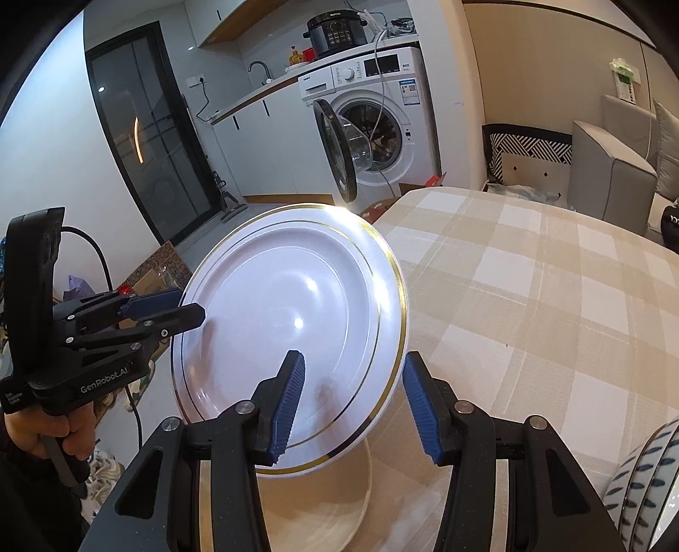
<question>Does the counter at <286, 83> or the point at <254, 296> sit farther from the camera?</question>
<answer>counter at <286, 83></answer>
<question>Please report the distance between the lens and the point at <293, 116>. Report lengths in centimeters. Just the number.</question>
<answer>119.2</answer>
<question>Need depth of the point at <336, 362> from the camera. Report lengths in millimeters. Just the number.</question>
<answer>135</answer>
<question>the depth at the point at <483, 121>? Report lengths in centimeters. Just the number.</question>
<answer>104.5</answer>
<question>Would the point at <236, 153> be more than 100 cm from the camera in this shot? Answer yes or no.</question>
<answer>yes</answer>
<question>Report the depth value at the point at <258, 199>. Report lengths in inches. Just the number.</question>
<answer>78.9</answer>
